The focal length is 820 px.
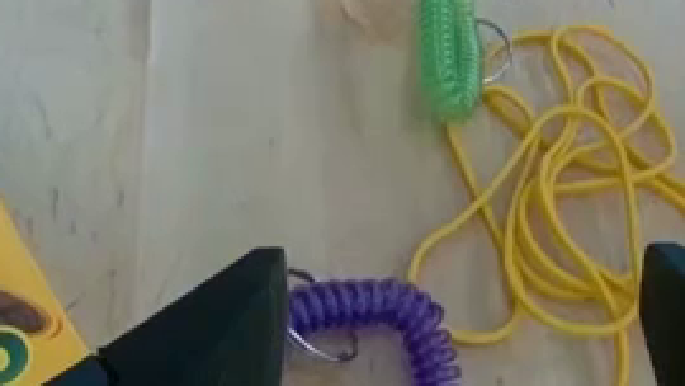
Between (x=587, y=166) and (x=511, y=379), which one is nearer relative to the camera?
(x=511, y=379)

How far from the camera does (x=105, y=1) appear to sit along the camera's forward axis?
22.0cm

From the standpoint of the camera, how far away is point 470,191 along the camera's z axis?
0.695 feet

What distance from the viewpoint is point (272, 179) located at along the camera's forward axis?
7.93 inches

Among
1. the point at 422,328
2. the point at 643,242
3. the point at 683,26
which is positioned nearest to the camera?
the point at 422,328

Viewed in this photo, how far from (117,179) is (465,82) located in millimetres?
88

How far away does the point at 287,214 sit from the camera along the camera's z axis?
19.7cm

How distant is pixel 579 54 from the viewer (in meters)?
0.247

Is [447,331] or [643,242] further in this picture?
[643,242]

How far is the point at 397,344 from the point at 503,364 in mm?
25

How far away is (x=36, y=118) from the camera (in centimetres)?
19.6

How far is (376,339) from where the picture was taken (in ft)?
0.604

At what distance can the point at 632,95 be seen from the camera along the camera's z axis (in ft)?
0.788

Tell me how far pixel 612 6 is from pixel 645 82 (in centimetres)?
3.4

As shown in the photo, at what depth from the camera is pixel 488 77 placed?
23.6 cm

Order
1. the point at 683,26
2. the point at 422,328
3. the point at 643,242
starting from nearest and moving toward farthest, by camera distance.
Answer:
the point at 422,328, the point at 643,242, the point at 683,26

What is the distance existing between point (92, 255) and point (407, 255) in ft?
0.231

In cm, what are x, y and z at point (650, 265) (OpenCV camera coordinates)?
(3.9, 0.9, 10.3)

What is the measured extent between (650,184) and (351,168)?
0.281 feet

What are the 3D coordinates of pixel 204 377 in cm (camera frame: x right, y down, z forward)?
(-1.2, 1.6, 7.5)

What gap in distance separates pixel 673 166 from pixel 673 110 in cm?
2.2

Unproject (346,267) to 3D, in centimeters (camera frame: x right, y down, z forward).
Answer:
(0.1, 1.7, 19.2)

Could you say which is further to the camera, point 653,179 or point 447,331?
point 653,179
